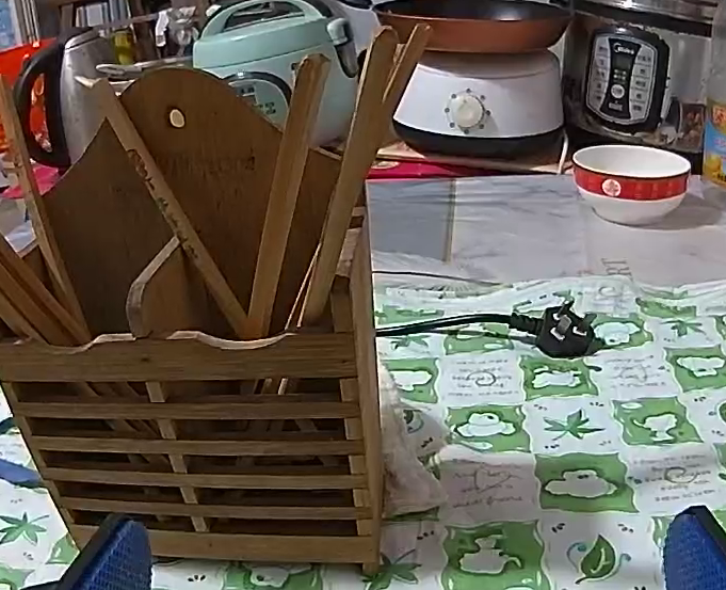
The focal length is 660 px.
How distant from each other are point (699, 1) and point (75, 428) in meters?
0.816

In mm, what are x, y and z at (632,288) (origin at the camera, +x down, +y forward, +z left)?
(-6, 452, -197)

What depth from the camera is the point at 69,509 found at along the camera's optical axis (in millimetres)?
261

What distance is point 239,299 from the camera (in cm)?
26.4

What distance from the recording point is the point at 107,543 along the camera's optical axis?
0.094 metres

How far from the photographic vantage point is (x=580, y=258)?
0.546 m

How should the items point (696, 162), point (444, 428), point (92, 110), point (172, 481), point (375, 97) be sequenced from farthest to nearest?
point (92, 110)
point (696, 162)
point (444, 428)
point (172, 481)
point (375, 97)

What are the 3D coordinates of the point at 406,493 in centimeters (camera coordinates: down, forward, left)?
(9.2, 29.6, -2.0)

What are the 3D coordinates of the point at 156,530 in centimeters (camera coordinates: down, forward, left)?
(9.9, 25.9, 9.0)

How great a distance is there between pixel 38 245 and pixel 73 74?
2.636 ft

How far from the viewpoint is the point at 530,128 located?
0.777 meters

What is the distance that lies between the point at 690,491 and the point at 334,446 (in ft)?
0.568

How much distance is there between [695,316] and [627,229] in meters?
0.202

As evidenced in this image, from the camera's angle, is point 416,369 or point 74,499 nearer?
point 74,499

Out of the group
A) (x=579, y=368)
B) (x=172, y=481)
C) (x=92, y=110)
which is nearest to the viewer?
(x=172, y=481)

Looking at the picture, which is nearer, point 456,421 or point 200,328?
point 200,328

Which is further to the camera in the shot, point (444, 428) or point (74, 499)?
point (444, 428)

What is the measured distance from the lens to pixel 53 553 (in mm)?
275

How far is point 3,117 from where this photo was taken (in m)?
0.252

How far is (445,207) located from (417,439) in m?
0.403

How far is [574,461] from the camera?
1.002 ft

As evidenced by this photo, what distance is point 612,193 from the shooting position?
0.588 meters

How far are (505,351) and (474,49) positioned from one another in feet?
1.516
